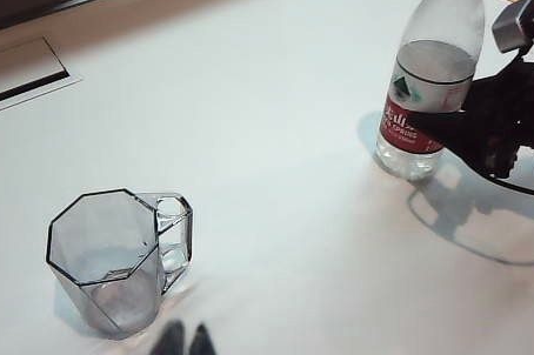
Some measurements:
<question>Suppose the mug and the bottle at column 444, row 35 swapped spots. In the image, which side of the mug would the bottle at column 444, row 35 then be on: left or right?
Options: right | left</question>
<answer>left</answer>
<question>Would a leftward swipe starting at the mug, as seen by the camera, head toward the bottle at column 444, row 35?
Options: no | yes</question>
<answer>no</answer>
<question>For a loop over y counting down from height-1 in top-left-origin pixel coordinates, which is reached first, the mug or the bottle at column 444, row 35?
Options: the bottle | the mug</question>
<answer>the mug</answer>
